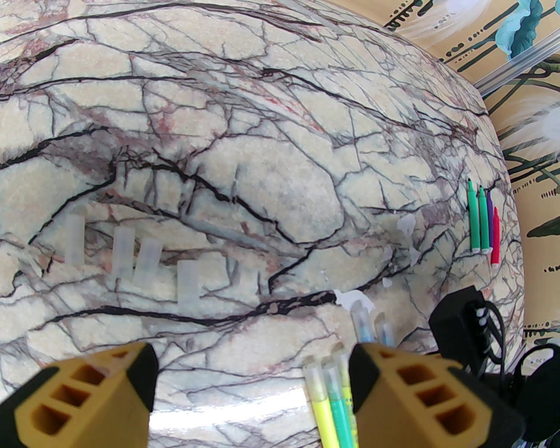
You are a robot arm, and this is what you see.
1. Seen from the camera, in which direction would pushing the green pen located at 471,195 sideways first bring it nearer to the teal pen located at 333,381: right or left?
1: right 2: left
2
2. Cutting a strip off one side of this photo to lose the green pen located at 471,195 but keep the teal pen located at 333,381, which side should I cut, left or right?
1: right 2: left
1
3. In a depth image where larger numbers mean farther from the camera, which would have the larger value, the teal pen located at 333,381 or the green pen located at 471,195?
1: the teal pen 2: the green pen
2
